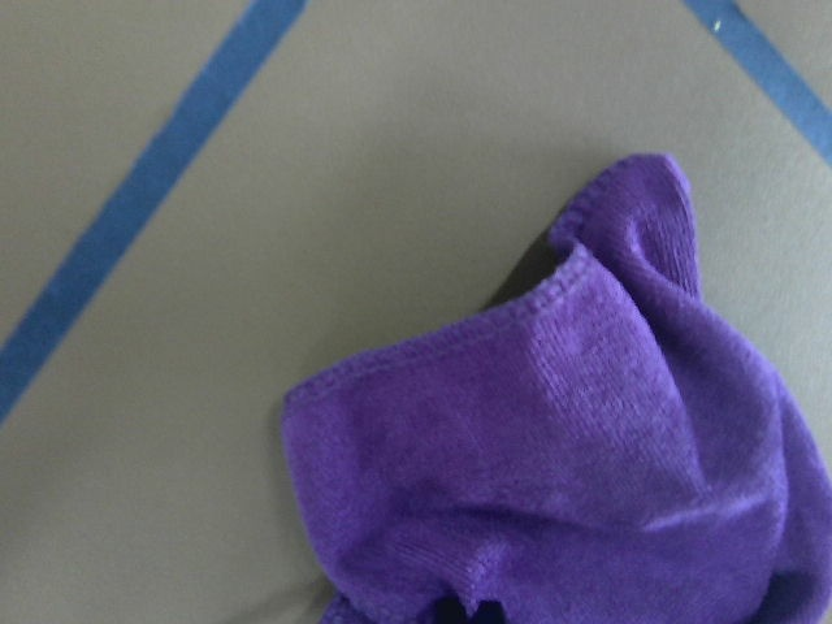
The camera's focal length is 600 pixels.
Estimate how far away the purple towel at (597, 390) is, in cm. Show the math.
Physical size ≈ 12.9 cm
Opposite edges: (293, 390), (787, 390)
Apparent size = 787 − 293 = 494 px
Depth = focal length × physical size / apparent size = 600 × 12.9 / 494 = 15.7 cm
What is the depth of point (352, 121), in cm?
15.0
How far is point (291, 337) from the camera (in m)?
0.16
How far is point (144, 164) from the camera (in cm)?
14.4
